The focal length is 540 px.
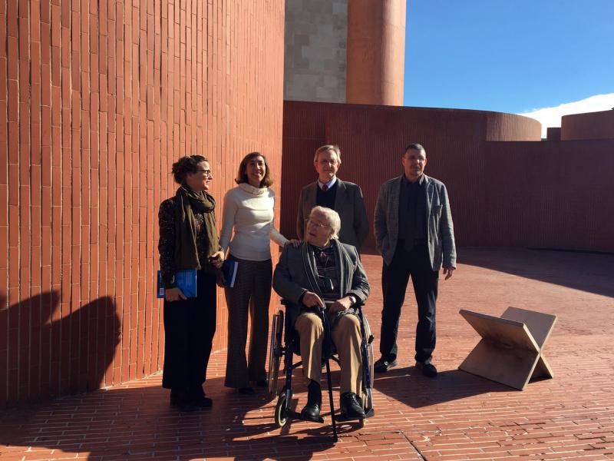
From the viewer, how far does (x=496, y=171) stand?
49.2 feet

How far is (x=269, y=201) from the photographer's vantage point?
12.0 feet

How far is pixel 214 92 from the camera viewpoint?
4.34 meters

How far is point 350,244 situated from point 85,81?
1.99m

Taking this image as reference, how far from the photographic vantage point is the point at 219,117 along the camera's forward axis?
444 centimetres

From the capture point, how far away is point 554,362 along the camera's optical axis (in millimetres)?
4430

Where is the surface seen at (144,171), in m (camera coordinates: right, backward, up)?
(-1.11, -3.67, 0.40)

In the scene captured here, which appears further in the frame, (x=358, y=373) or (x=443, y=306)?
(x=443, y=306)

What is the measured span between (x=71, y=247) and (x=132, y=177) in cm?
62

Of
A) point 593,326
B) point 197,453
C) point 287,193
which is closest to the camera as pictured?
point 197,453

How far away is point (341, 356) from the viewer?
2.99 m

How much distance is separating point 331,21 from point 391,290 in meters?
16.7

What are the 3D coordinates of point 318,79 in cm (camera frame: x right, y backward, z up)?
(42, -1925, 538)

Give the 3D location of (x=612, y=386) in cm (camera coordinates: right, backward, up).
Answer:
(217, -382, -110)

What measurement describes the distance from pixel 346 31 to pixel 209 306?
1745 cm

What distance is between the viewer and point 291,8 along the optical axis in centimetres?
1859

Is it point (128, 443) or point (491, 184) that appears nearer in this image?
point (128, 443)

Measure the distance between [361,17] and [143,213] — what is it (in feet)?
52.5

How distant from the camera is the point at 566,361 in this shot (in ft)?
14.6

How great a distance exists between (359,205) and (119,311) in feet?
5.86

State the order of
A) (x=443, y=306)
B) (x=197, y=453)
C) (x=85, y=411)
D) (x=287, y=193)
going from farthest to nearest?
(x=287, y=193) → (x=443, y=306) → (x=85, y=411) → (x=197, y=453)

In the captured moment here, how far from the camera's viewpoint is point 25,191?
2.98m
